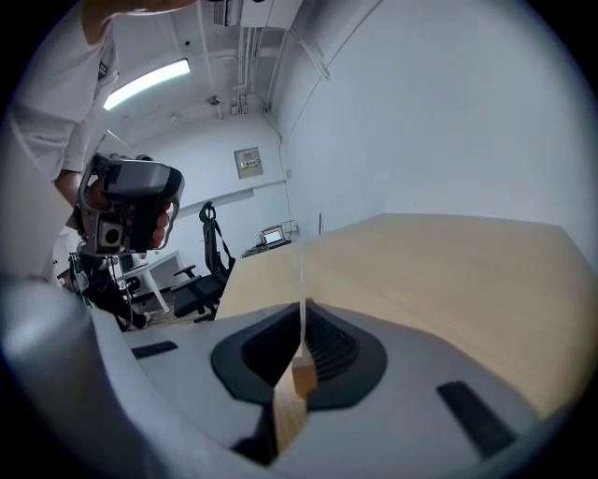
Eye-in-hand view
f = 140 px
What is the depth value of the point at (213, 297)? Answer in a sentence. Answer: It's about 969 millimeters away.
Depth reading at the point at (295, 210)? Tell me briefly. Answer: 2581 millimeters from the camera.
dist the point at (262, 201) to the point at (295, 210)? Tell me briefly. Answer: Around 640 millimeters, point to point.
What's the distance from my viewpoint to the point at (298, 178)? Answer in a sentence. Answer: It's 2069 millimeters away.
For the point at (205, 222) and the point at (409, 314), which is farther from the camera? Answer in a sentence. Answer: My answer is the point at (205, 222).
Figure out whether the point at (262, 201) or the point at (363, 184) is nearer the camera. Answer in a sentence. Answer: The point at (363, 184) is in front.
